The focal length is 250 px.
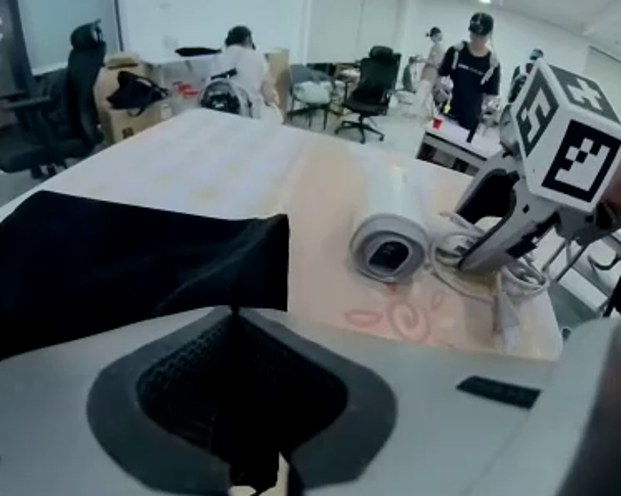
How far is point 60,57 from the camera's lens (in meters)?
1.007

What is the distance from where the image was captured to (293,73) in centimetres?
275.9

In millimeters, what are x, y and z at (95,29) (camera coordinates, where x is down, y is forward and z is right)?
(-1165, 681, -1106)

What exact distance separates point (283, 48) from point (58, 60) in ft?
8.389

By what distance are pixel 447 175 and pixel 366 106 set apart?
2928 millimetres

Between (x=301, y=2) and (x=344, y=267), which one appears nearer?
(x=344, y=267)

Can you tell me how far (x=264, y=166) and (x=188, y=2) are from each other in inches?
96.44

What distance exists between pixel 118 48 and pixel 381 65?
10.348 ft

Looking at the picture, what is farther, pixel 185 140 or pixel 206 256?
pixel 185 140

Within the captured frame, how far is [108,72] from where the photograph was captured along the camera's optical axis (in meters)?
1.122

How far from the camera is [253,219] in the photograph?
27.3cm

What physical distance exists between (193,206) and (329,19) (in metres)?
4.180

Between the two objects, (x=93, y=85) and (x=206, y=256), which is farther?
(x=93, y=85)

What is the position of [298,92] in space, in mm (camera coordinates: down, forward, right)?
(-1907, 2756, -65)

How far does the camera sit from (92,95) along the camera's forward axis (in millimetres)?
824

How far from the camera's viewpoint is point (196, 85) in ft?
5.192

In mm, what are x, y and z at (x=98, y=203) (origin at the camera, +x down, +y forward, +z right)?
(-43, 230, -252)

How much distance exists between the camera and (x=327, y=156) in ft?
1.405

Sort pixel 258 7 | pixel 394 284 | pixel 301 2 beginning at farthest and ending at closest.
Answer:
pixel 301 2
pixel 258 7
pixel 394 284

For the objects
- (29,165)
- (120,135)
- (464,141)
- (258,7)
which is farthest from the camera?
(258,7)

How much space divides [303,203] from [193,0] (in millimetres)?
2572

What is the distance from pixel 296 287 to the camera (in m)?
0.240

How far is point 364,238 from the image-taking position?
0.239 m
